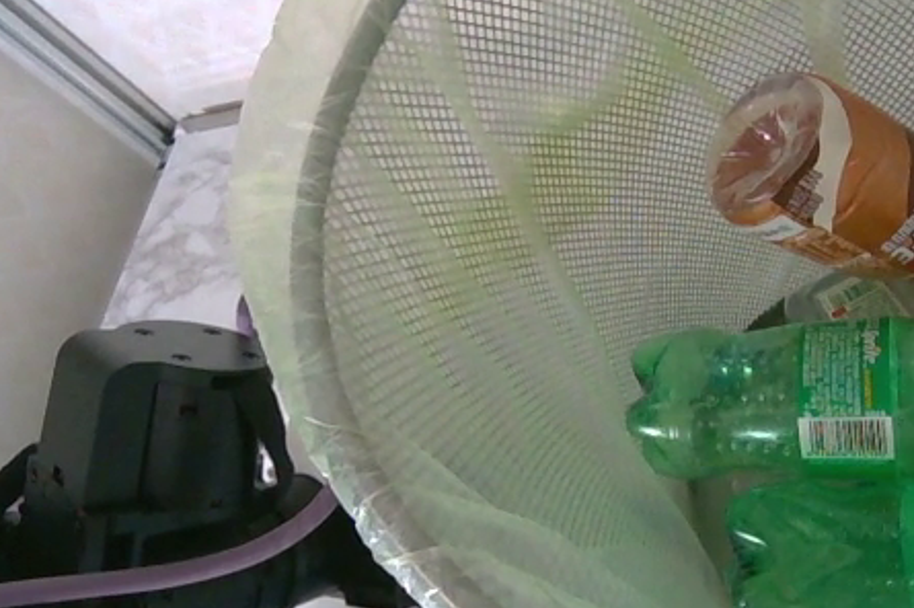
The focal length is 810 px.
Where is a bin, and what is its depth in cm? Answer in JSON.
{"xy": [516, 42], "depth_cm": 24.2}
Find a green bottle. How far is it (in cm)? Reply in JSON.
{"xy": [886, 397], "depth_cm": 27.5}
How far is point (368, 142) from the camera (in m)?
0.209
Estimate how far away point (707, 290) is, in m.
0.378
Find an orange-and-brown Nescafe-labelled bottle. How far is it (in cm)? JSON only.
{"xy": [818, 175], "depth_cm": 23.6}
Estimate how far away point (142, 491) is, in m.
0.263
